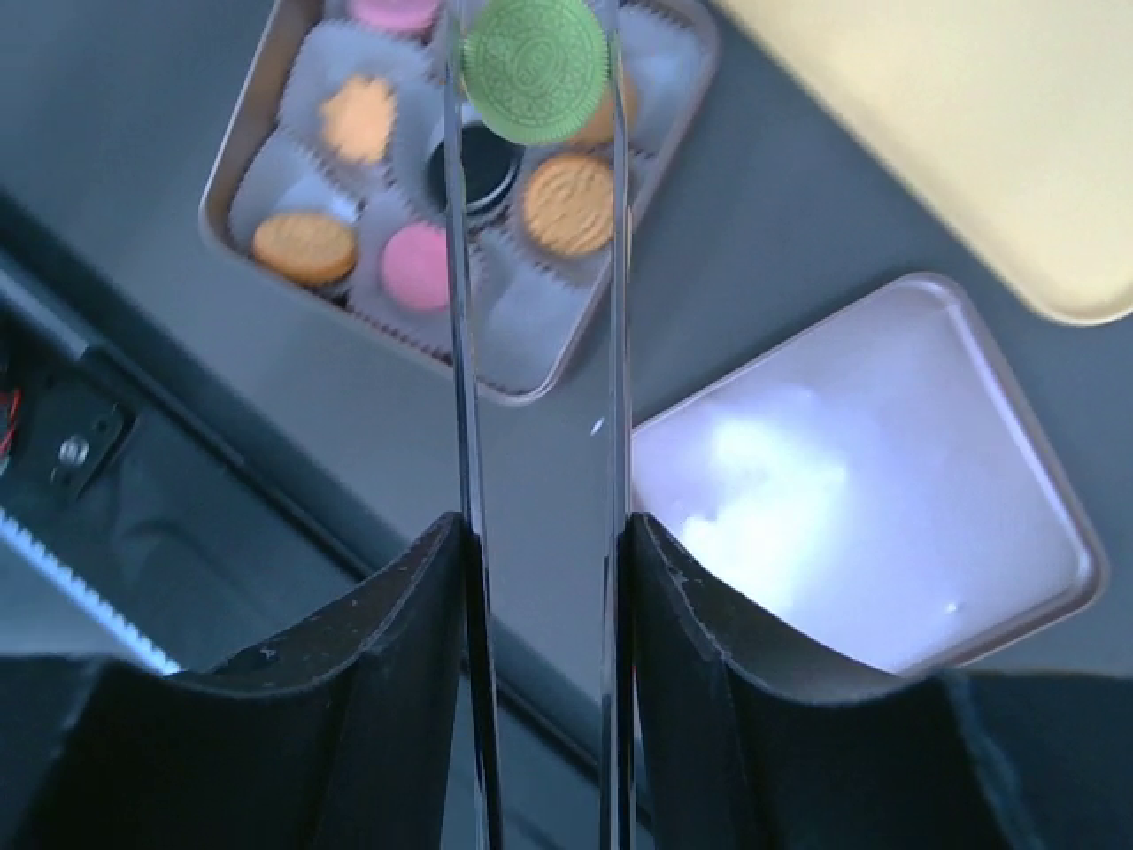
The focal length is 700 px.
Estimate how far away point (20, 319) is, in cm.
39.5
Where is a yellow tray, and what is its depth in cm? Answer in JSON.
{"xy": [994, 105], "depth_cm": 31.8}
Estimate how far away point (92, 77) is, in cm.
37.8
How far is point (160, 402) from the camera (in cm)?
40.2
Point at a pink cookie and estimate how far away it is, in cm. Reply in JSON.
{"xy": [415, 257], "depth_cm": 33.7}
